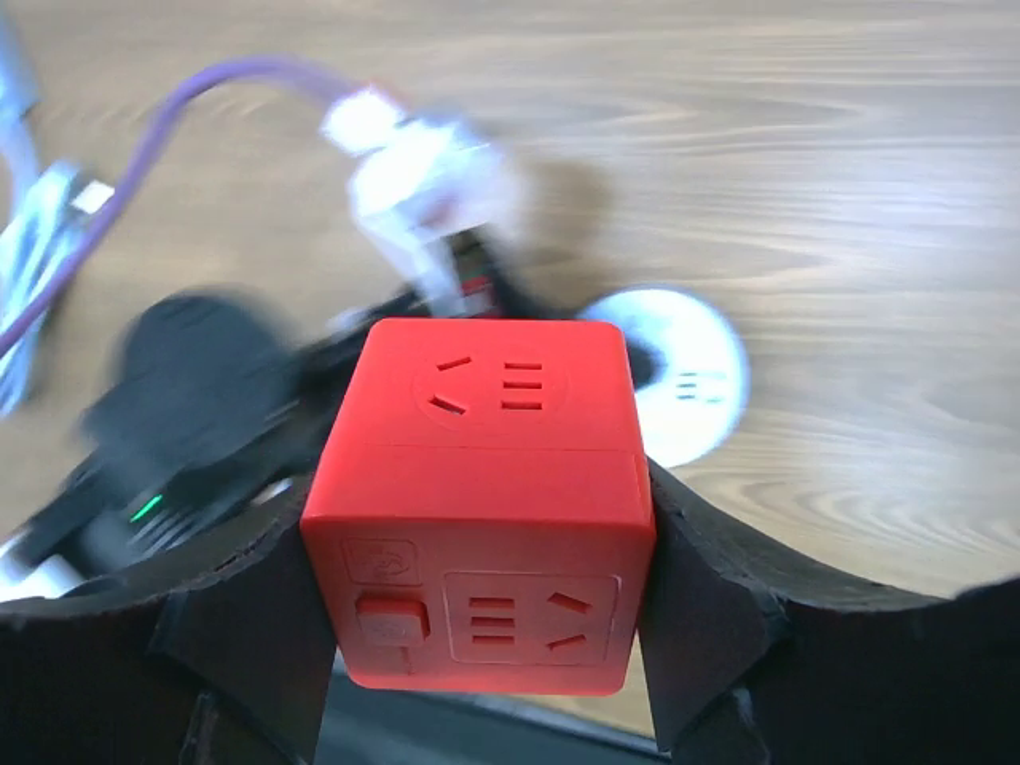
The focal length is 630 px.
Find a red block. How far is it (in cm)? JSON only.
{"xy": [480, 529], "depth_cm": 10.3}
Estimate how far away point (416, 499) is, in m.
0.105
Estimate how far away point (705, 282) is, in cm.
35.0
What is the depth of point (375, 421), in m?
0.118
